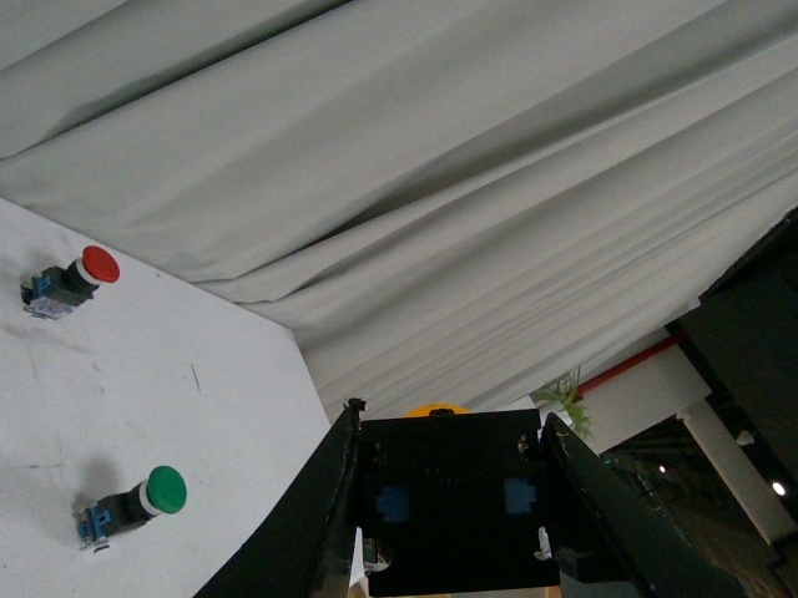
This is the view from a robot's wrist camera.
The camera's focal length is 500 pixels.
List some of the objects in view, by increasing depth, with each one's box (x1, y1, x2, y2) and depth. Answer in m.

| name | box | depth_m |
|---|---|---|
| green push button | [146, 466, 187, 513] | 0.380 |
| red push button | [82, 245, 120, 283] | 0.443 |
| white curtain | [0, 0, 798, 416] | 0.777 |

